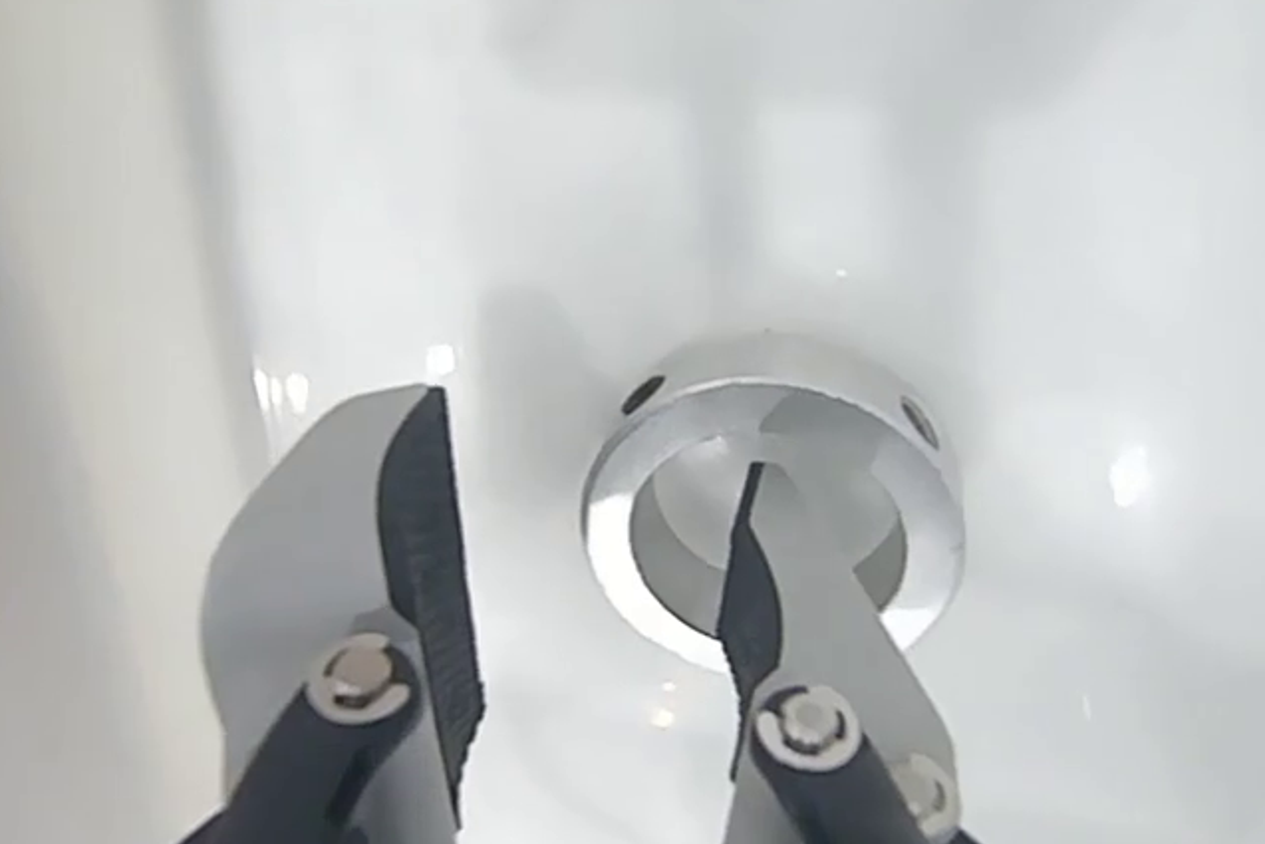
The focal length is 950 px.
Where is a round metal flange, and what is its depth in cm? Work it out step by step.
Location: (737, 404)
Edge pixels: (585, 520), (957, 473)
Apparent size = √((957 − 585)² + (520 − 473)²) = 375 px
Real size ≈ 5.0 cm
Distance from the camera = focal length × real size ÷ apparent size = 950 × 5.0 ÷ 375 = 12.7 cm
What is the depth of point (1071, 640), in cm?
13.9
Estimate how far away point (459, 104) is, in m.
0.12
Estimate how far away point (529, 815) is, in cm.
19.6
